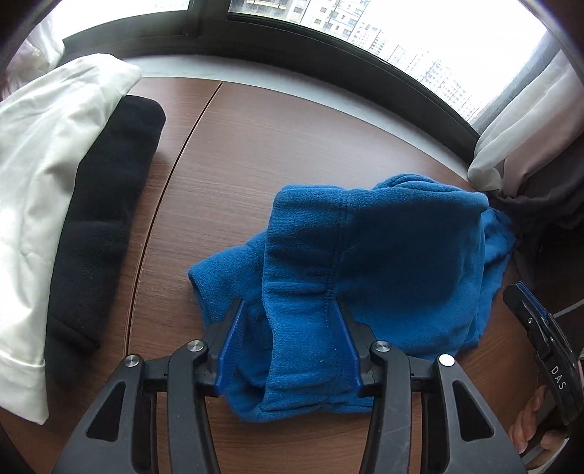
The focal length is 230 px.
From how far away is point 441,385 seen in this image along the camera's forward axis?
0.167 feet

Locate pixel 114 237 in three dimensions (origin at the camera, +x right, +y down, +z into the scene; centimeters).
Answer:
(-9.9, -0.6, 9.9)

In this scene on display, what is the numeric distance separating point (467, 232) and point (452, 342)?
0.081 metres

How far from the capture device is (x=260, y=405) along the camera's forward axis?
87 mm

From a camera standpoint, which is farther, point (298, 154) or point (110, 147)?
point (298, 154)

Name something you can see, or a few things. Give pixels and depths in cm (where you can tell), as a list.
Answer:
- white garment (43, 175)
- blue fleece pants (365, 263): 10.9 cm
- folded black garment (109, 204): 9.7 cm

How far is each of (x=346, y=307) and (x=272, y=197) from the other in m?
0.109

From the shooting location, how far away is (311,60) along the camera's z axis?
300mm

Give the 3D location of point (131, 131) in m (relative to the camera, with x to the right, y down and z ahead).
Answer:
(-0.107, -0.079, 0.108)

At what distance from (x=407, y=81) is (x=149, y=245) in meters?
0.513

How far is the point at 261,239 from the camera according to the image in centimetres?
12.6

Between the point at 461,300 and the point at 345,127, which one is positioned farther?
the point at 345,127

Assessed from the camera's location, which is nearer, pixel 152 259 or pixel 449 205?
pixel 449 205

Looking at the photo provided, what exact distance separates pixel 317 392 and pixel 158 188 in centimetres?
17.2

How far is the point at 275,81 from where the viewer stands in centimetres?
28.0

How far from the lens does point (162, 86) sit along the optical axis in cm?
20.2

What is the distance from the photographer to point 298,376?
0.299 ft

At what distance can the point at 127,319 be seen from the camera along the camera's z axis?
0.105 m
